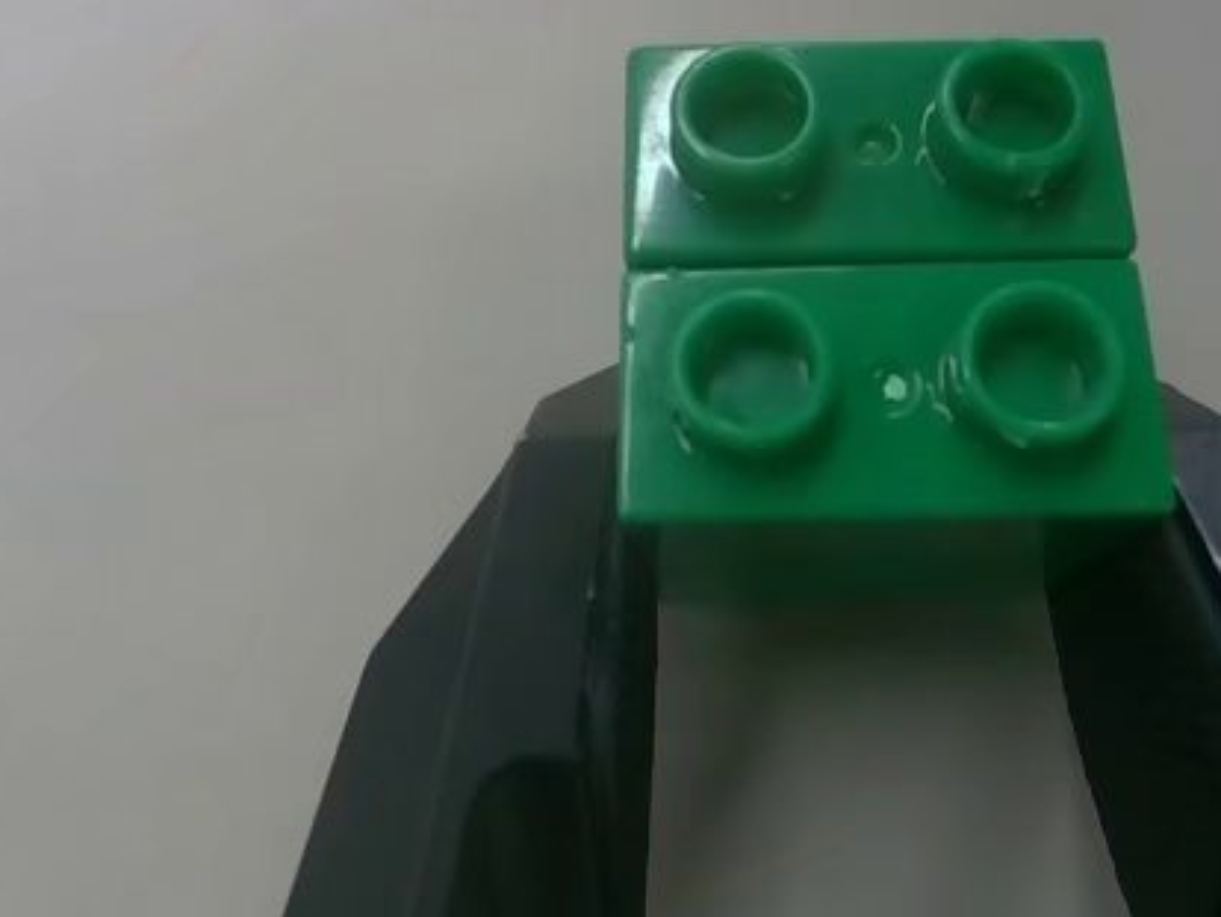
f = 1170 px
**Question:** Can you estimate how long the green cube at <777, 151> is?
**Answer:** 3.3 centimeters

